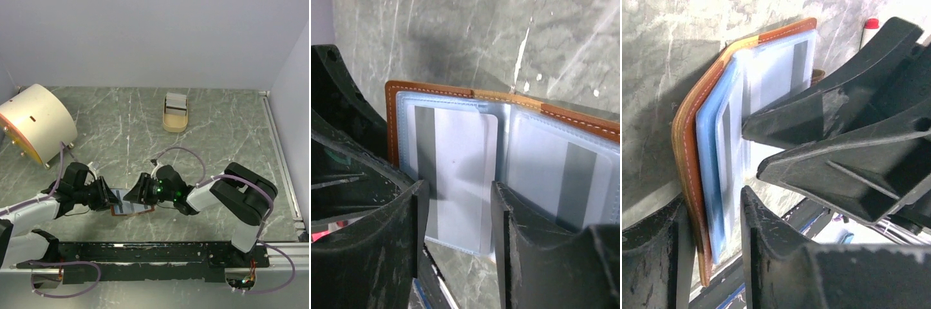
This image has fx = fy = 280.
<question>From where this photo was taken, how far away is the surface at (x=644, y=174)?</question>
<answer>roughly 0.131 metres</answer>
<question>Could you check which is nearer to the camera, the surface at (x=795, y=145) or the wallet seen at (x=688, y=128)?</question>
<answer>the wallet seen at (x=688, y=128)</answer>
<question>Checking: how far is the surface at (x=659, y=52) from my camera right now?</question>
<answer>roughly 0.112 metres</answer>
<question>Depth reading at the surface at (x=623, y=183)?</question>
<answer>roughly 0.123 metres</answer>
<question>0.1 metres — is the surface at (x=881, y=67) closer than that to the camera?</question>
<answer>no</answer>
<question>Depth reading at the surface at (x=802, y=130)?</question>
<answer>roughly 0.186 metres</answer>
<question>What's the range from the camera to the surface at (x=890, y=208)?</question>
<answer>roughly 0.171 metres</answer>
